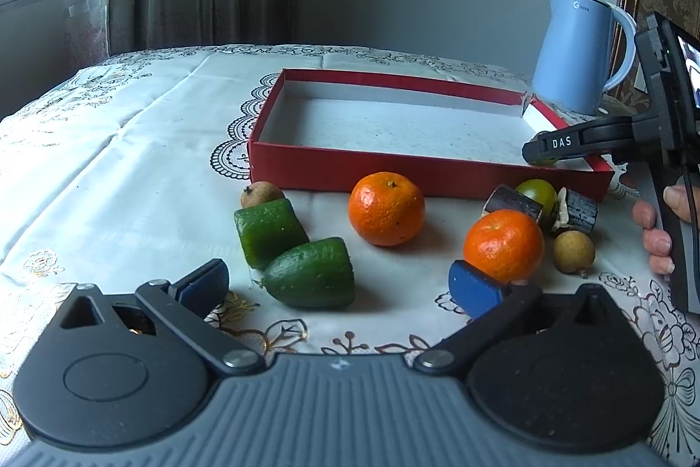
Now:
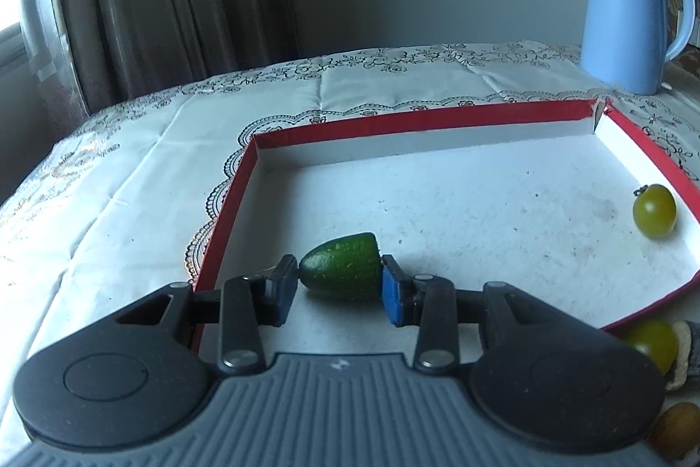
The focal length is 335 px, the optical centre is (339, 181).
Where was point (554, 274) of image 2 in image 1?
hidden
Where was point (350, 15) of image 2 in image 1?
[344, 24]
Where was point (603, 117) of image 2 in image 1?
[529, 106]
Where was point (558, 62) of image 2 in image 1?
[512, 80]
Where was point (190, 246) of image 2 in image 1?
[231, 125]
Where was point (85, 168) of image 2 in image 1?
[119, 84]
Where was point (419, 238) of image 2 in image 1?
[389, 136]
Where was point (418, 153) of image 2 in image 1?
[392, 103]
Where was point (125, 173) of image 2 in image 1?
[164, 89]
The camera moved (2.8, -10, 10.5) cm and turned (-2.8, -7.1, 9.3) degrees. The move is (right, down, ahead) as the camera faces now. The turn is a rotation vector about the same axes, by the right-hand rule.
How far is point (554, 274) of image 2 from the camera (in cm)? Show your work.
Match in image 1: hidden, so can't triangulate
Depth: about 15.2 cm
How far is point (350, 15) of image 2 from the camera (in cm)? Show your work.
Match in image 1: (344, 24)
Lens distortion: too large to triangulate
Depth: about 109.0 cm
